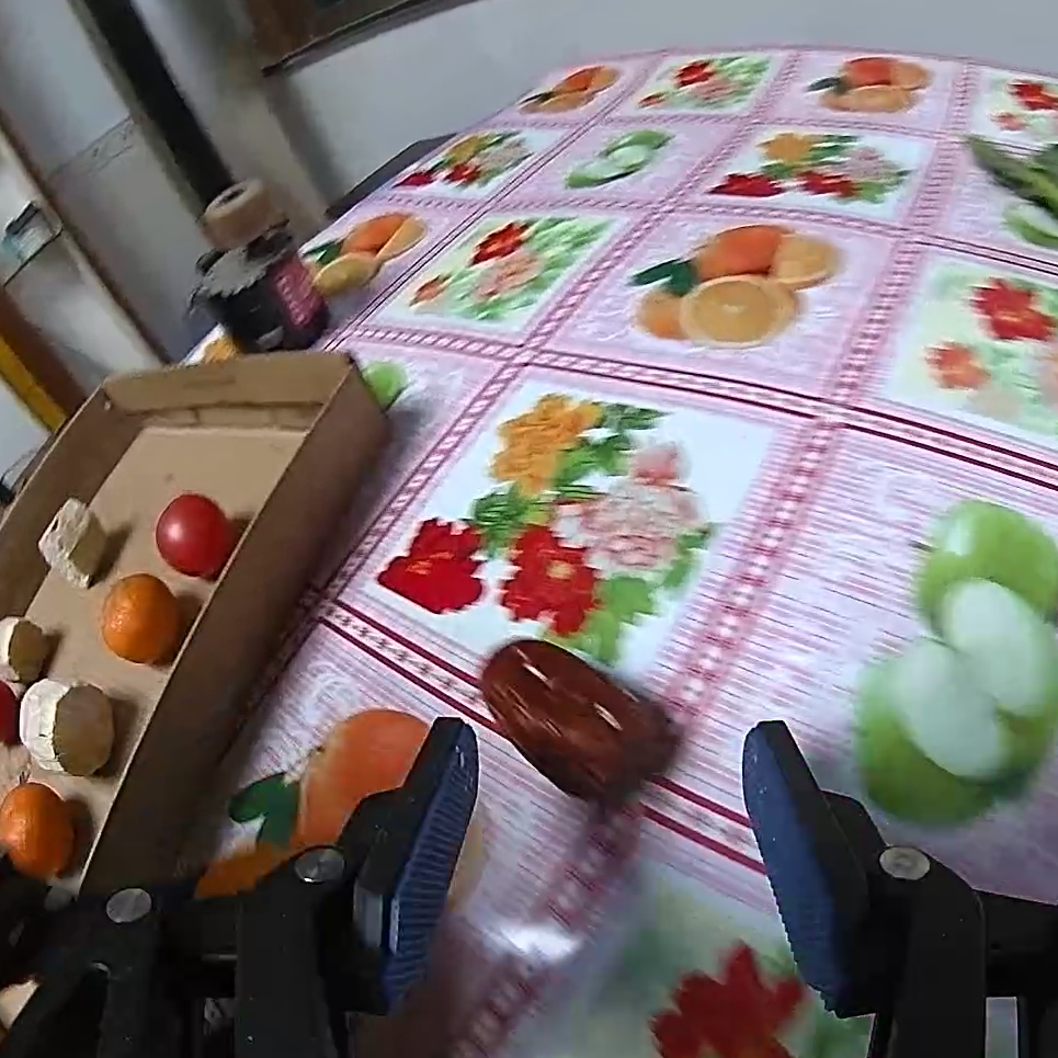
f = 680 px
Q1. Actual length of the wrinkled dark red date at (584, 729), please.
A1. Based on the photo, the length of the wrinkled dark red date at (584, 729) is estimated at 4.5 centimeters.

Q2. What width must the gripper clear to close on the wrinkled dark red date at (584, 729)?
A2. For the wrinkled dark red date at (584, 729), the width is 2.6 centimeters.

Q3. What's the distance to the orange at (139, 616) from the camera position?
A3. The orange at (139, 616) sits 19.3 centimeters from the camera.

